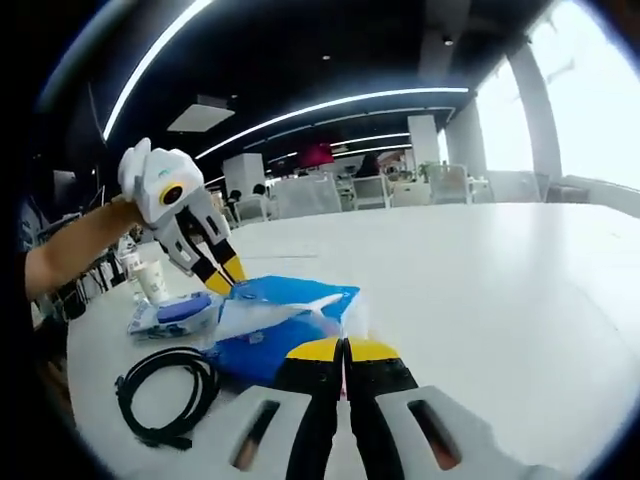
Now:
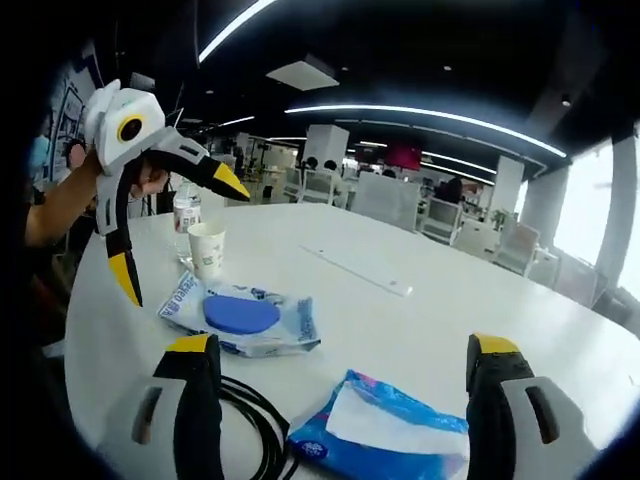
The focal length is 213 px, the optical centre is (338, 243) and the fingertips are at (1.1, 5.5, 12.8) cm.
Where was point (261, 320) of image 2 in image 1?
[195, 307]
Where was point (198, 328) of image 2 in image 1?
[152, 325]
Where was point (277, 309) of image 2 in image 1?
[209, 298]
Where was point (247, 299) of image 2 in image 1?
[186, 301]
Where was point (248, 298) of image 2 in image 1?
[187, 300]
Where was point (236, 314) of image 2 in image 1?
[177, 310]
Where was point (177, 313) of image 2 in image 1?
[140, 326]
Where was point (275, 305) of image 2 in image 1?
[207, 296]
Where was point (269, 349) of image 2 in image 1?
[202, 321]
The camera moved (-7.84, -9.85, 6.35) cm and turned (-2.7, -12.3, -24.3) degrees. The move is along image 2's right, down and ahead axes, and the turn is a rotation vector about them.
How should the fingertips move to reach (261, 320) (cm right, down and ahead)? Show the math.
In image 1: (195, 307)
Lens distortion: too large to triangulate
Depth ~ 24.4 cm
Right of the camera ~ -9.7 cm
Down from the camera ~ 9.7 cm
From the fingertips = (right, down, depth) - fingertips = (-9.7, 9.7, 24.4) - (1.1, 5.5, 12.8) = (-10.8, 4.2, 11.6) cm
If I closed now, would that point be between the fingertips? no
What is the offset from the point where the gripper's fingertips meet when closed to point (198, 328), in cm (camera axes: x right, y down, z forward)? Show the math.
In image 1: (152, 325)
Lens distortion: too large to triangulate
Depth ~ 19.1 cm
Right of the camera ~ -16.1 cm
Down from the camera ~ 9.7 cm
From the fingertips = (right, down, depth) - fingertips = (-16.1, 9.7, 19.1) - (1.1, 5.5, 12.8) = (-17.2, 4.2, 6.3) cm
If I closed now, would that point be between the fingertips? no
